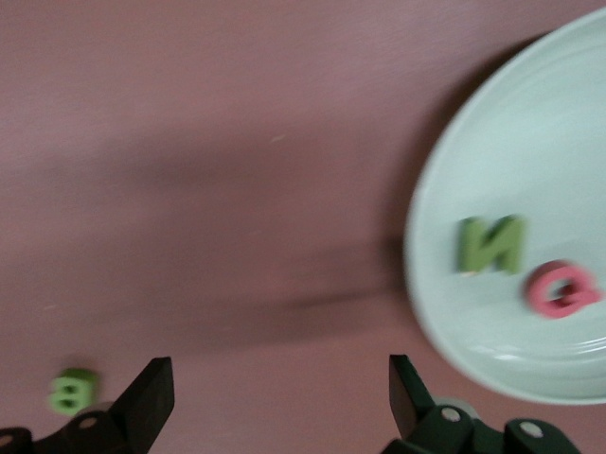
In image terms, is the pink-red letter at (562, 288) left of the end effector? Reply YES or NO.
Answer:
NO.
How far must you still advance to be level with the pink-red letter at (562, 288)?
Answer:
Approx. 38 millimeters.
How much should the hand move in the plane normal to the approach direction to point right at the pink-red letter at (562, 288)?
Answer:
154 millimeters right, 22 millimeters up.
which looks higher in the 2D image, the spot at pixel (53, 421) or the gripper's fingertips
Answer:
The gripper's fingertips.
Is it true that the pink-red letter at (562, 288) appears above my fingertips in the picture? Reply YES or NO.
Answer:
YES.
